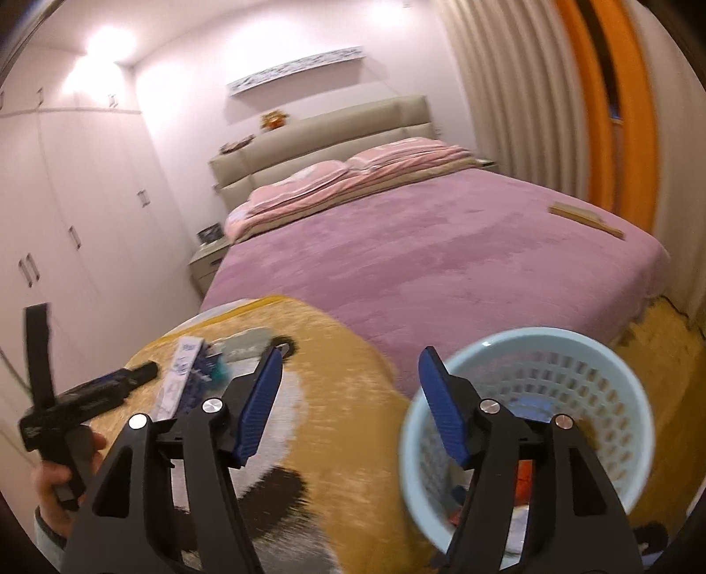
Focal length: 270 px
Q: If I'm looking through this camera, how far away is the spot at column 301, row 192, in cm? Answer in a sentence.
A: Judging by eye, the spot at column 301, row 192 is 154.6 cm from the camera.
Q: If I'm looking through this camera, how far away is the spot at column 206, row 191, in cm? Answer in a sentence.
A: Judging by eye, the spot at column 206, row 191 is 201.9 cm from the camera.
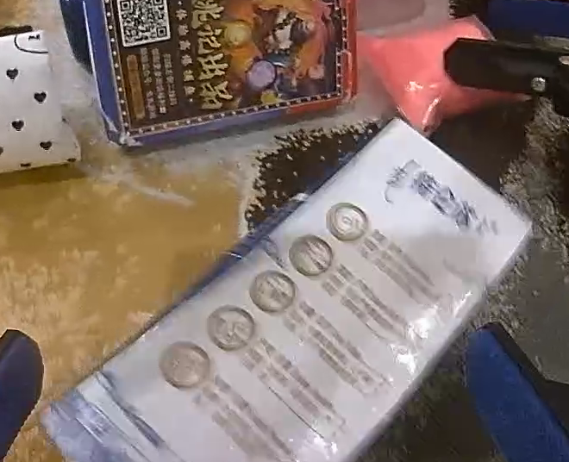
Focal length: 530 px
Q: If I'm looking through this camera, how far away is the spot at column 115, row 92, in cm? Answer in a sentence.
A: Judging by eye, the spot at column 115, row 92 is 16.0 cm from the camera.
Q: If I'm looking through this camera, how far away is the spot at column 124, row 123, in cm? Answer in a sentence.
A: Judging by eye, the spot at column 124, row 123 is 16.7 cm from the camera.
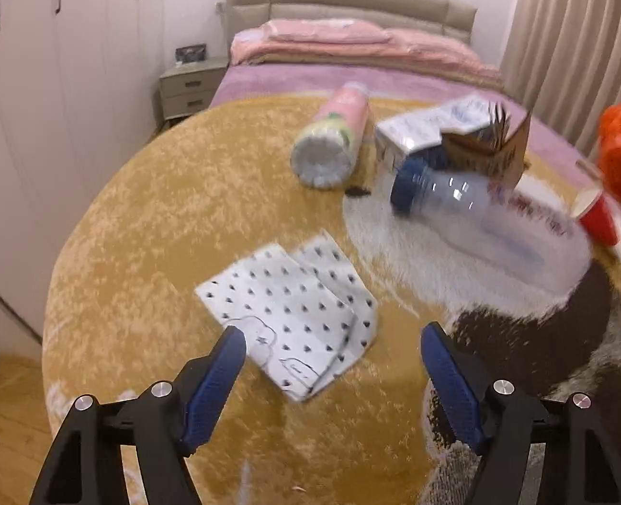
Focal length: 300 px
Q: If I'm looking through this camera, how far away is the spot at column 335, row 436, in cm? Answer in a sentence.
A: Judging by eye, the spot at column 335, row 436 is 12.1 cm from the camera.
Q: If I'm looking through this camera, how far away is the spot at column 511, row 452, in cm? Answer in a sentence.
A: Judging by eye, the spot at column 511, row 452 is 4.3 cm from the camera.
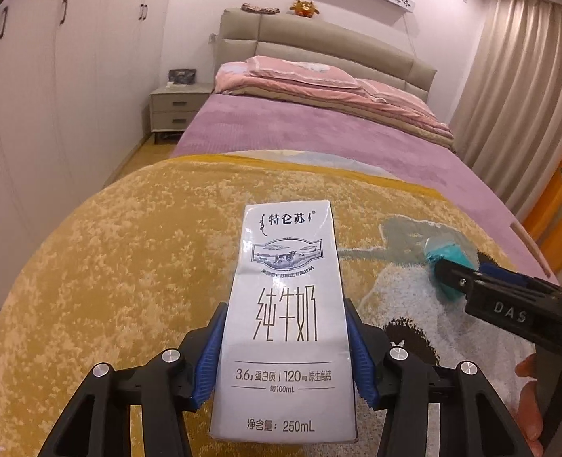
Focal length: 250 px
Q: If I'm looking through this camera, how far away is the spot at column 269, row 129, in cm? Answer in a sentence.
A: Judging by eye, the spot at column 269, row 129 is 87.3 cm from the camera.
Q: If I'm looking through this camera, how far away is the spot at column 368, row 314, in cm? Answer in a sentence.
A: Judging by eye, the spot at column 368, row 314 is 15.1 cm from the camera.
